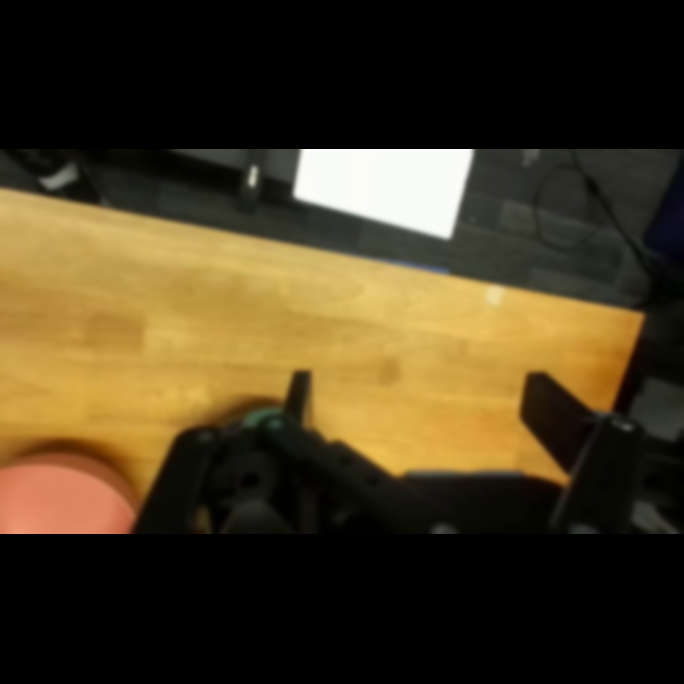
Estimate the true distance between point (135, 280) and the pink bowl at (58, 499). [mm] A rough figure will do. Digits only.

251

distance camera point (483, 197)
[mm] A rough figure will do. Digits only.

1352

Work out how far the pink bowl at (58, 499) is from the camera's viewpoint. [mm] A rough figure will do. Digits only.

419

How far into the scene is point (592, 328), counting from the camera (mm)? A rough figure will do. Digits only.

547

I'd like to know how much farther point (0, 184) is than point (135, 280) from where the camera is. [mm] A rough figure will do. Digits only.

636

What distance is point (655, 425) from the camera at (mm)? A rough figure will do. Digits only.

1407

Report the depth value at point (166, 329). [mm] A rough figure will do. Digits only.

409

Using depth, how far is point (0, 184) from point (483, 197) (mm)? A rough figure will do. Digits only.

1419

